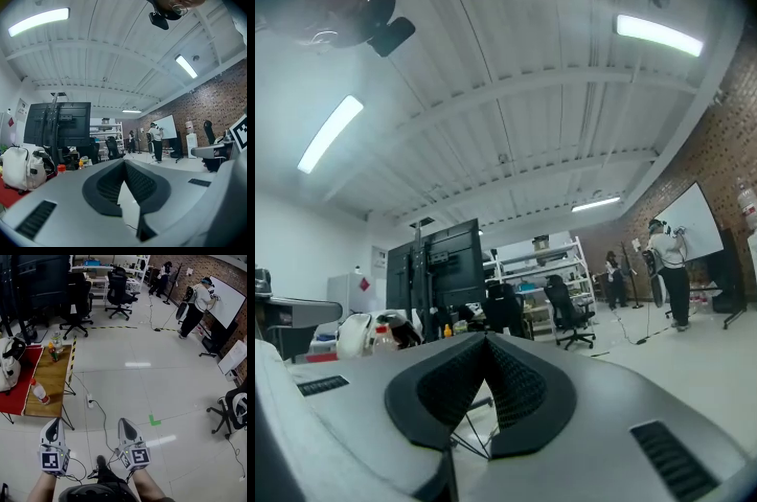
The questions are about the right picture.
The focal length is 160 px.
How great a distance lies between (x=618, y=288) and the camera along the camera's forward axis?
4.278m

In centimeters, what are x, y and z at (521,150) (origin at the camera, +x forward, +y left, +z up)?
(228.5, -28.6, 160.2)

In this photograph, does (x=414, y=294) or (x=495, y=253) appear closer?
(x=414, y=294)

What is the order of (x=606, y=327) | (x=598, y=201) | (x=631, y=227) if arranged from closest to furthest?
(x=606, y=327) → (x=598, y=201) → (x=631, y=227)

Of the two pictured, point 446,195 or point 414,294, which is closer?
point 414,294

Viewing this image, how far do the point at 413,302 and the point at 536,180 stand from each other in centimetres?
280.6

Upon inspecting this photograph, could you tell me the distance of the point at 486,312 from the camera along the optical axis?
2025 millimetres

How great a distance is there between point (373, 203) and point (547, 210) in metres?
4.305

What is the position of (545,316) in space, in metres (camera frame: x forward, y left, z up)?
(4.153, -1.102, -1.789)

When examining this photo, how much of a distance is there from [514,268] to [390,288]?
3.519 meters

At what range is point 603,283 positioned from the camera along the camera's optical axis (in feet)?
14.709

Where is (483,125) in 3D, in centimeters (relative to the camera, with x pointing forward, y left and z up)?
(175.3, 25.6, 164.8)

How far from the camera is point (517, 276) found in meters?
4.306

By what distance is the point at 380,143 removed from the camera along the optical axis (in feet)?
4.597

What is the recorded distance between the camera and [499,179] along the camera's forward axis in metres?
2.862

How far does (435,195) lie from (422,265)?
7.006 feet

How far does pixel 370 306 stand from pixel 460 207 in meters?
2.686

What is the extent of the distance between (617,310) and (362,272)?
623.6cm

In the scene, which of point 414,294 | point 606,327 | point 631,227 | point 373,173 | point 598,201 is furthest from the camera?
point 631,227

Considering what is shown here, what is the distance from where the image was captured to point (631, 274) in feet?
12.834

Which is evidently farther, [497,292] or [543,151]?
[543,151]

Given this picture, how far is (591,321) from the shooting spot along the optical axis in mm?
3241

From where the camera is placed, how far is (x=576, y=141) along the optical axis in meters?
2.254
